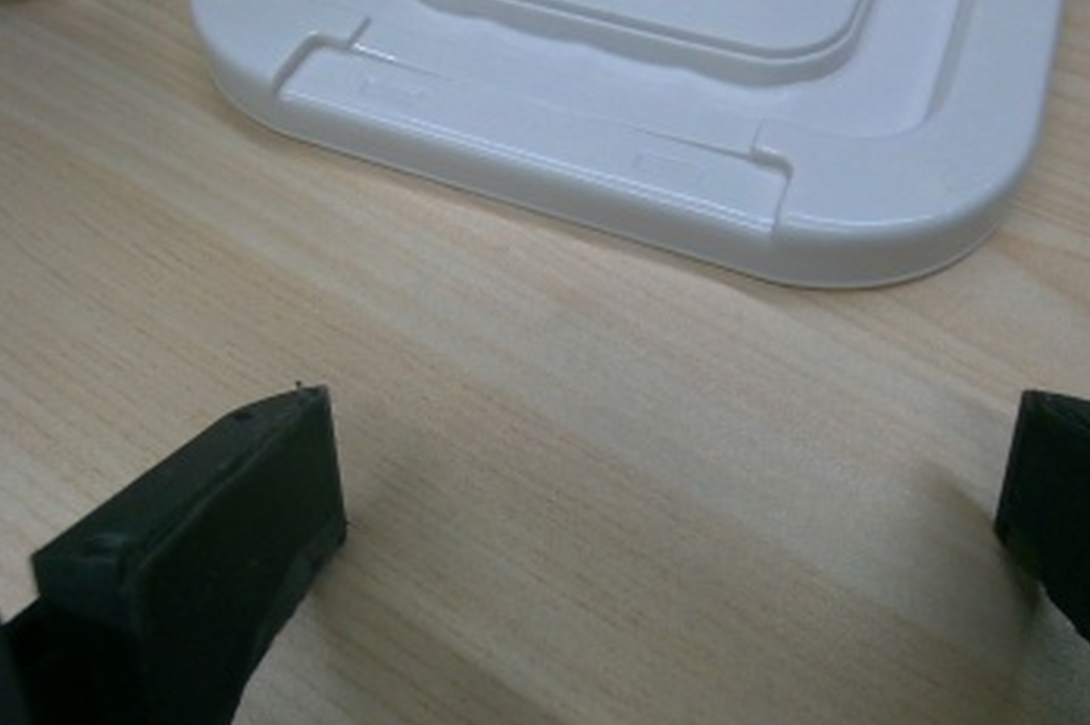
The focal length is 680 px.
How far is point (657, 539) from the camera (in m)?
0.096
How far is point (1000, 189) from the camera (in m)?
0.110
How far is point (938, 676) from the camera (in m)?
0.087
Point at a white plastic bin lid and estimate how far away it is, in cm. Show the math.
Pixel: (651, 98)
Edges: (301, 139), (1035, 139)
Apparent span = 1035 − 301 = 734 px
Actual span ≈ 13.1 cm
Depth = focal length × actual span / apparent span = 680 × 13.1 / 734 = 12.1 cm
